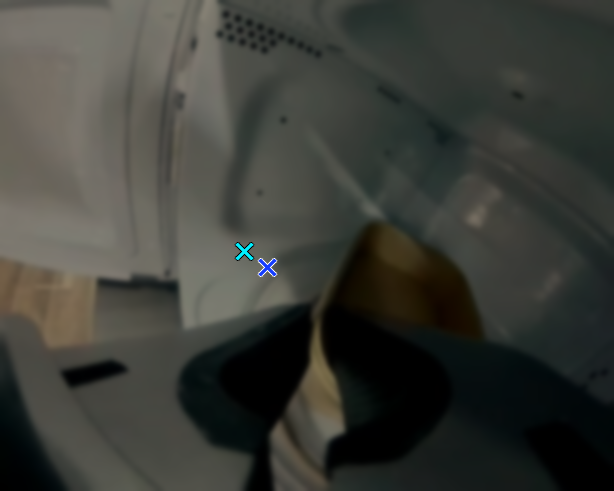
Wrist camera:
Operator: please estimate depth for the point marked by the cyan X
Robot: Around 19.0cm
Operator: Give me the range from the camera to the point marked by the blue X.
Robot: Around 19.3cm
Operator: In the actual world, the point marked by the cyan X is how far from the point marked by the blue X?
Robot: Around 2.4cm
